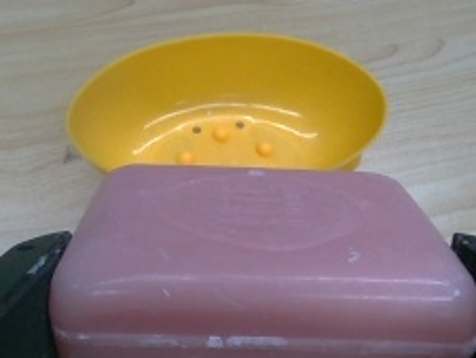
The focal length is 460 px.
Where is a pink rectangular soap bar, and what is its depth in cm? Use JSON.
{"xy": [263, 280], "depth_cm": 7.3}
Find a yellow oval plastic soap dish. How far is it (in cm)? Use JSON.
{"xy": [227, 104], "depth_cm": 21.2}
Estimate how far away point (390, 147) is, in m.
0.249
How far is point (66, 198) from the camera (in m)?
0.216
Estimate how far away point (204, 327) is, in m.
0.073
